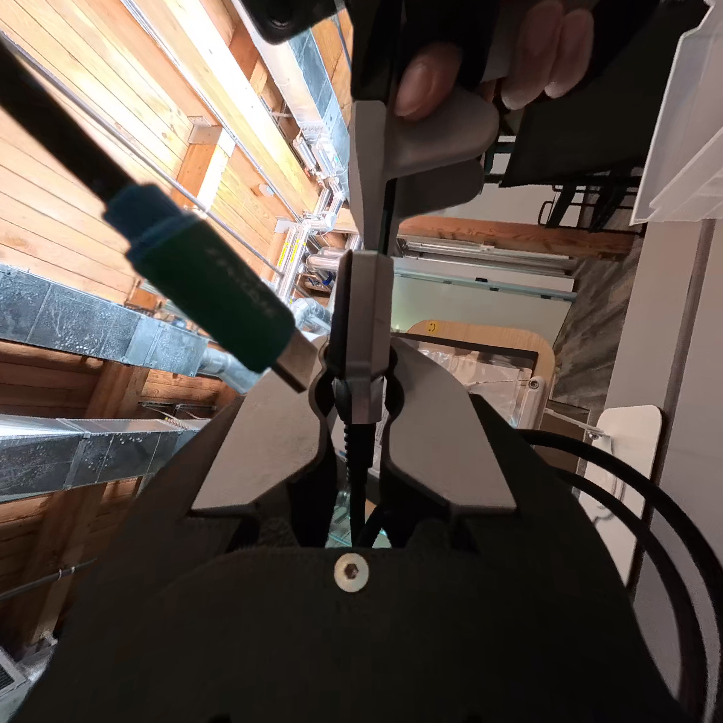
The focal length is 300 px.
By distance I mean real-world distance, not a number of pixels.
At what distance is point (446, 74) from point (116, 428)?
2.393m

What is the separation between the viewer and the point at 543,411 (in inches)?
15.21

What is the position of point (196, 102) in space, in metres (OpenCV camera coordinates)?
(-1.226, -1.919, 2.252)

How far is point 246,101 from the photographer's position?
7.227 feet

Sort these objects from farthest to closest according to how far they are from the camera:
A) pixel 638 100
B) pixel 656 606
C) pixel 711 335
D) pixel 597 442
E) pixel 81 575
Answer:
pixel 81 575
pixel 638 100
pixel 597 442
pixel 711 335
pixel 656 606

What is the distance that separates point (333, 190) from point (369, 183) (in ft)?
11.066

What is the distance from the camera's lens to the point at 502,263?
4.538 metres

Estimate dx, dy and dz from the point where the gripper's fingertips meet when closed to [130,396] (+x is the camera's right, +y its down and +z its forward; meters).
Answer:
(-1.688, 0.266, 2.069)

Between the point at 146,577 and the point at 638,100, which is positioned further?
the point at 638,100

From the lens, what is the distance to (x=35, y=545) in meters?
2.121

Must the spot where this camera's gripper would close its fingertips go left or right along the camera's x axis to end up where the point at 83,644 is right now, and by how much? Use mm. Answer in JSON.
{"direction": "left", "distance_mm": 41}

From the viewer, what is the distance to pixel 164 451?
2120 mm

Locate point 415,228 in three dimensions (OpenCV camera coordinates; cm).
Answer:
(54.5, -133.4, 304.0)

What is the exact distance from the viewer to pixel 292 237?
3.288 meters

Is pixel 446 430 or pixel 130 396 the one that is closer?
pixel 446 430

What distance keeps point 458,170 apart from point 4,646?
12.162ft

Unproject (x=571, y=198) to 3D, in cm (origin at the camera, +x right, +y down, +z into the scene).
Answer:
(130.4, -101.6, 188.8)

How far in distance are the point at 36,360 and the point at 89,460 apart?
2.679ft

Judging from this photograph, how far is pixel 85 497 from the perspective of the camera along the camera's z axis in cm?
210.2

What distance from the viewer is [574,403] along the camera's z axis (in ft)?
9.157

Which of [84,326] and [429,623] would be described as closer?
[429,623]

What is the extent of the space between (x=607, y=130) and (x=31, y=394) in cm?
305.5

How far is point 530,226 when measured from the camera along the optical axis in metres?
2.696

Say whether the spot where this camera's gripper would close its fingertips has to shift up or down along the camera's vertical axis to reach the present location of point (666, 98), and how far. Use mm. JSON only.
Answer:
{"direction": "up", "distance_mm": 267}

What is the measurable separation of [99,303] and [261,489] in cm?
211.1

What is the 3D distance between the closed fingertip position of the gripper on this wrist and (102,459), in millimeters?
2270

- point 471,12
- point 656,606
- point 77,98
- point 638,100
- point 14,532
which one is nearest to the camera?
point 471,12
